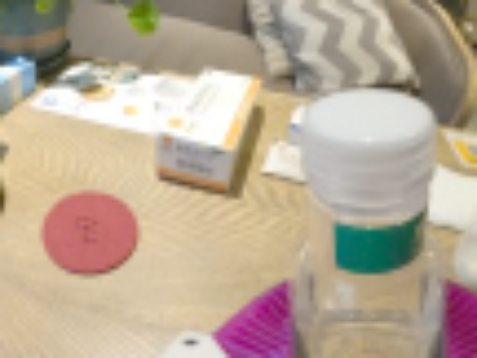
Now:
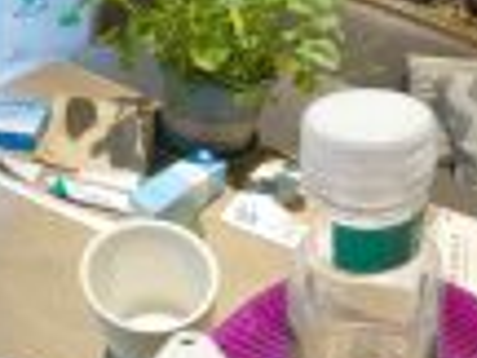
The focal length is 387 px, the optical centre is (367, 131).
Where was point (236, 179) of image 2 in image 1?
[48, 79]
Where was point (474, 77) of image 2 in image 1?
out of view
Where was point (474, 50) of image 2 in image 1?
out of view
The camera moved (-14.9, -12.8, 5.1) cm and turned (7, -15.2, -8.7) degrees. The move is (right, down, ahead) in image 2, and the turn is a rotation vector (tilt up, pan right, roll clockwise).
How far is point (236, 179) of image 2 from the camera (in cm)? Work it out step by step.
Match in image 1: (48, 79)
Lens distortion: too large to triangulate
Estimated depth ≈ 43.5 cm
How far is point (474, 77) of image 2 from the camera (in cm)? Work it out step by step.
Match in image 1: out of view, so can't triangulate
Estimated depth ≈ 119.8 cm
